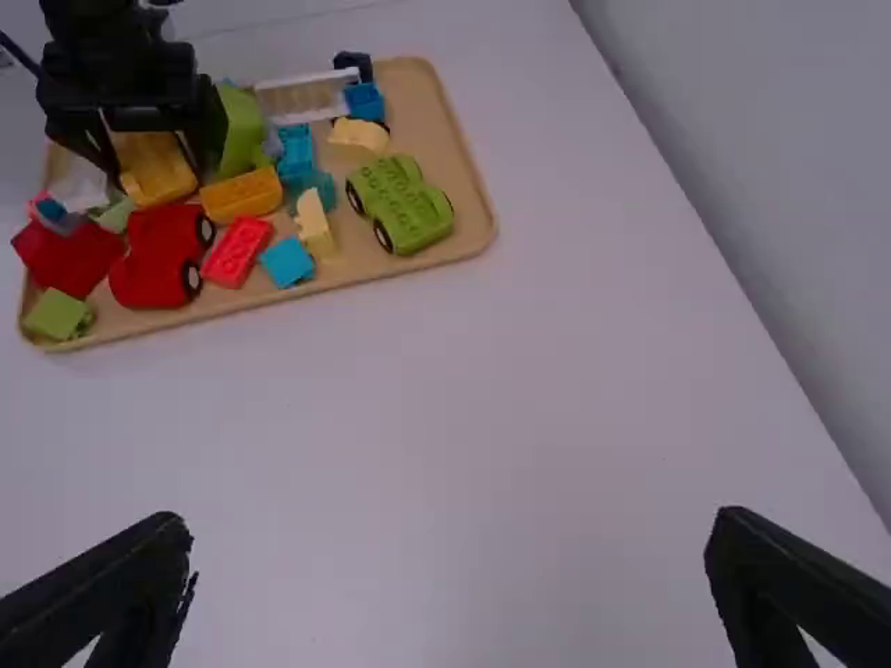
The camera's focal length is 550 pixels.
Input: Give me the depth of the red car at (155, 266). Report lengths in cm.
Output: 41.3cm
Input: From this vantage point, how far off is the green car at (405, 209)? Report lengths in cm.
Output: 43.4cm
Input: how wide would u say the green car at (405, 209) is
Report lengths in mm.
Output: 58mm
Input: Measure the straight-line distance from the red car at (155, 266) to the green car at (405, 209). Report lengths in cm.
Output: 19.7cm
